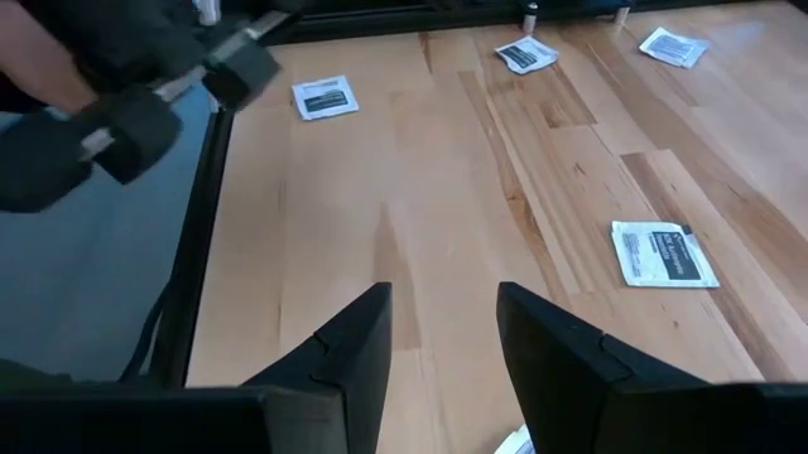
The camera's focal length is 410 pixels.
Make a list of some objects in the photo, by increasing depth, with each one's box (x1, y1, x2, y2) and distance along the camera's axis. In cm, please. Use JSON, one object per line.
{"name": "white packet", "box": [611, 222, 720, 288], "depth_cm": 26.7}
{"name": "white packet", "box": [292, 76, 359, 121], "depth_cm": 37.0}
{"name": "white packet", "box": [495, 37, 558, 74], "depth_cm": 41.0}
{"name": "white packet", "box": [640, 28, 708, 69], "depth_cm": 41.8}

